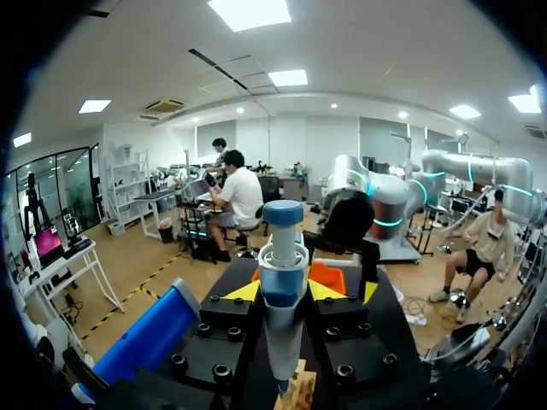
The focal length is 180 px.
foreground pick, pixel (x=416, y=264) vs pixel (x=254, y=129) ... pixel (x=416, y=264)
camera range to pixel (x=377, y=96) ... 2.77 m
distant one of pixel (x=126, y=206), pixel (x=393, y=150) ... pixel (x=393, y=150)
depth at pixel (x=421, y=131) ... 4.10 m
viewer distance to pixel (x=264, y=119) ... 4.91 m
